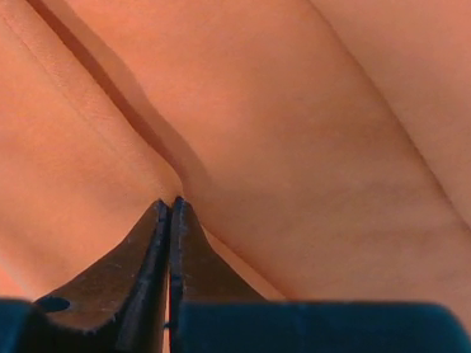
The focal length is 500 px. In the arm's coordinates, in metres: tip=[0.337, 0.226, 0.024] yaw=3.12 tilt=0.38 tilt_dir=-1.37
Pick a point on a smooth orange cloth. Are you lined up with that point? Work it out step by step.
Smooth orange cloth: pixel (324, 45)
Going straight down, the gripper lands at: (174, 198)
Offset right in the image ≈ 0.041 m
Offset up in the image ≈ 0.048 m
Image right, in the arm's axes = (cos(yaw), sin(yaw)) = (cos(3.12), sin(3.12)) = (-1.000, 0.022)
Image up, in the arm's axes = (-sin(yaw), cos(yaw)) = (-0.022, -1.000)
Move = offset right × image right + offset up × image up = 0.041 × (-1.000, 0.022) + 0.048 × (-0.022, -1.000) = (-0.042, -0.047) m
Target = tip + move = (0.337, 0.226) + (-0.042, -0.047) = (0.295, 0.179) m
Length of the move = √((-0.042)² + (-0.047)²) = 0.063 m
Lined up (within 0.02 m)? 0.063 ≥ 0.02, so no
